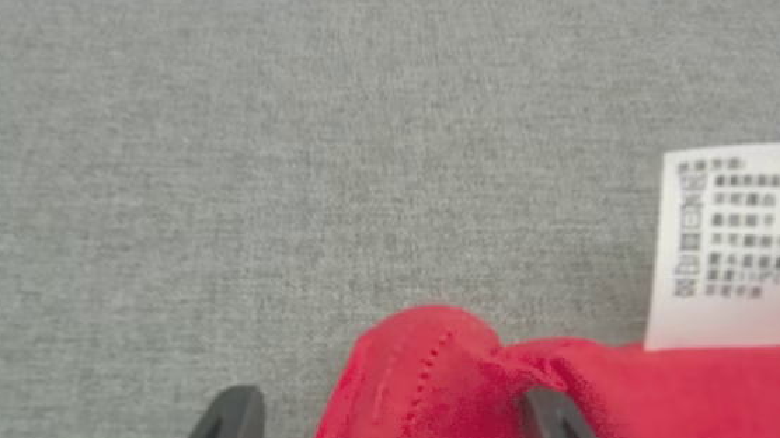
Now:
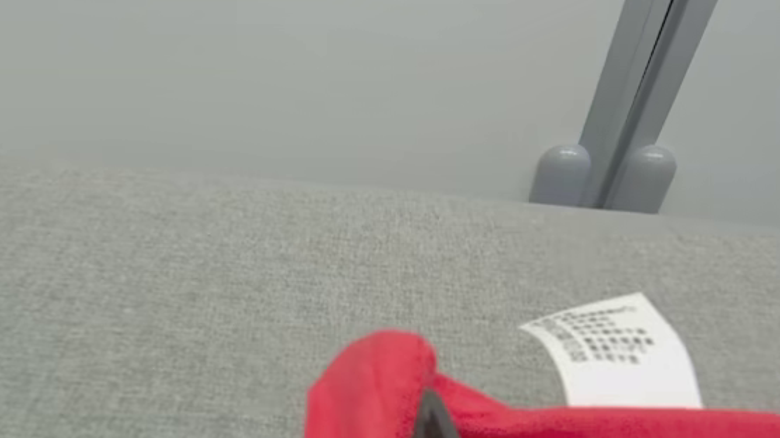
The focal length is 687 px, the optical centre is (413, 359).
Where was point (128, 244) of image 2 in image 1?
out of view
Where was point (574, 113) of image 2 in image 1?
out of view
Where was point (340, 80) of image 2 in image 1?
out of view
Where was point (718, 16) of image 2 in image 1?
out of view
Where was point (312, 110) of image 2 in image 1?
out of view
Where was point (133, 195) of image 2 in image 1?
out of view
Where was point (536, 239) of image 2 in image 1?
out of view
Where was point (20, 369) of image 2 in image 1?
[7, 123]
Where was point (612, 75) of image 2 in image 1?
out of view
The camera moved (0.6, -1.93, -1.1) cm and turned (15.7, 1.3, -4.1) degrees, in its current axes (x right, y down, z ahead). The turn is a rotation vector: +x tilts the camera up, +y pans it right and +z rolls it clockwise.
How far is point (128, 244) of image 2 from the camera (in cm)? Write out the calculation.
Match in image 1: out of view, so can't triangulate
Estimated depth ≈ 21.2 cm
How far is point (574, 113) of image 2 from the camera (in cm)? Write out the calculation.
Match in image 1: out of view, so can't triangulate
Estimated depth ≈ 50.9 cm
